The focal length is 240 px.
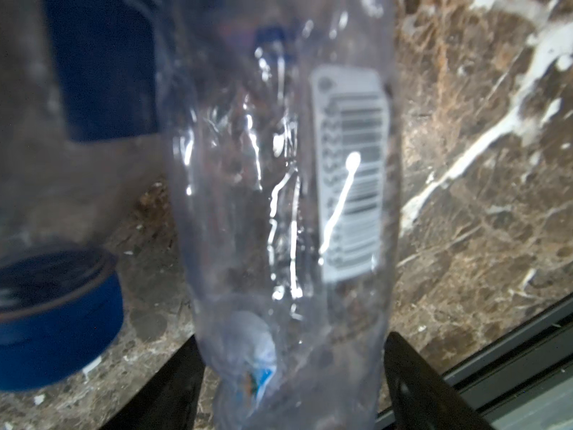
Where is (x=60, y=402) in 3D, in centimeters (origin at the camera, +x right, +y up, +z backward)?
(-11.2, -8.7, -12.5)

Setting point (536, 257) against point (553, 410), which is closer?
point (536, 257)

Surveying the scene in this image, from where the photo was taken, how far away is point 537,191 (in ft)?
0.327

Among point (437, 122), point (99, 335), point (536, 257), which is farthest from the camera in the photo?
point (536, 257)

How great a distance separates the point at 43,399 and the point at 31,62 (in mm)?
143

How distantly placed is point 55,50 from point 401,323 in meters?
0.168

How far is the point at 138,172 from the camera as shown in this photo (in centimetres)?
8.8

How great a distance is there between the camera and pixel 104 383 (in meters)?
0.122

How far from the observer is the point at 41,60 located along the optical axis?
2.93 inches

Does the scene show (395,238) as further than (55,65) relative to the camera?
Yes

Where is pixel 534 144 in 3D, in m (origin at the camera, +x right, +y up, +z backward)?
(0.099, 0.026, -0.092)

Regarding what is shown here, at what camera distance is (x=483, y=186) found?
9.7 cm

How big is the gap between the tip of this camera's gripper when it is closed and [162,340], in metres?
0.062

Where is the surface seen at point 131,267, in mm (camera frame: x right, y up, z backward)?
(-63, -20, -101)

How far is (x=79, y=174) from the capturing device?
0.087 metres

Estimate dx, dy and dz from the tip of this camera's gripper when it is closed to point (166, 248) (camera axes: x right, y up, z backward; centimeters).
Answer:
(-5.0, 3.6, -0.4)

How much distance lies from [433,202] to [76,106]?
134 mm

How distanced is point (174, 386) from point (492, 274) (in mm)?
139

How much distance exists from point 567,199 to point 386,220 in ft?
0.267

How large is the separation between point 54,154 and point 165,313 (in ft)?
0.230

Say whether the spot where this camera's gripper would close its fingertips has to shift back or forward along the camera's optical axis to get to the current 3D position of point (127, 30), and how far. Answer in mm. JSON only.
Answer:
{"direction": "back", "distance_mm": 23}

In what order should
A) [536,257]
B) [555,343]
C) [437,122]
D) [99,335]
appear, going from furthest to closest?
[555,343]
[536,257]
[437,122]
[99,335]

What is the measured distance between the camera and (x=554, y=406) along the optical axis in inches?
5.78

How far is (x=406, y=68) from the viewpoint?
0.265 feet

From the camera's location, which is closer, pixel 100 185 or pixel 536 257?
pixel 100 185

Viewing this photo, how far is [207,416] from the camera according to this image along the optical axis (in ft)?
0.443

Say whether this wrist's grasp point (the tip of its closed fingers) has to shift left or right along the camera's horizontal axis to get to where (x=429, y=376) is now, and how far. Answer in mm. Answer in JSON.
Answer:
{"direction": "right", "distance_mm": 40}
